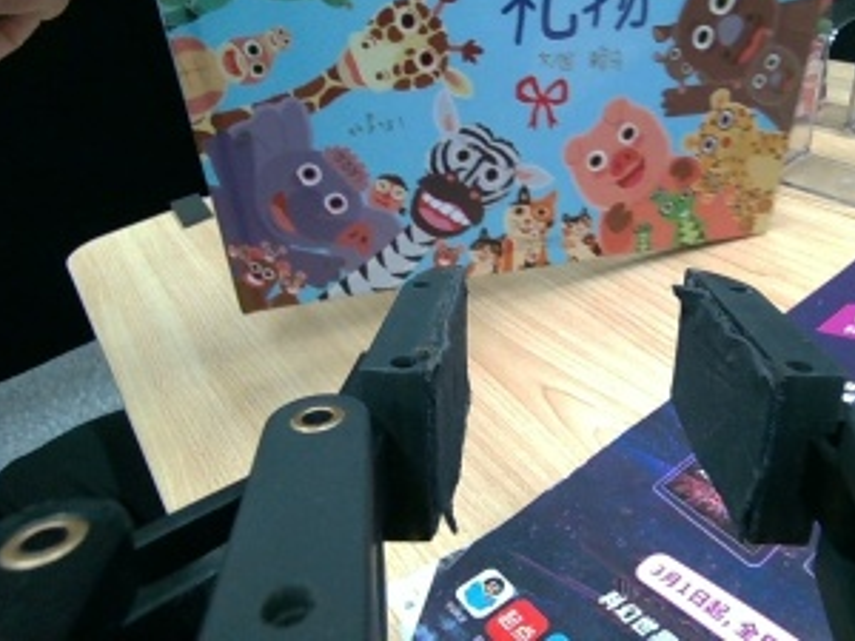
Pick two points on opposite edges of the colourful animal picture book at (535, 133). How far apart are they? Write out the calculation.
Physical size: about 26.8 cm
Opposite edges: (195, 133), (785, 133)
Apparent size = 785 - 195 = 590 px
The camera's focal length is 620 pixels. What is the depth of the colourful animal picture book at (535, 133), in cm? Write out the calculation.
Distance = focal length * physical size / apparent size = 620 * 26.8 / 590 = 28.2 cm
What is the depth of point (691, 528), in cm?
16.5
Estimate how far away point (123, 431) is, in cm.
32.9
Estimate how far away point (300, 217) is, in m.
0.258
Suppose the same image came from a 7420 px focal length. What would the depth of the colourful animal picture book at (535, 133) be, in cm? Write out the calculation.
Distance = focal length * physical size / apparent size = 7420 * 26.8 / 590 = 337.0 cm
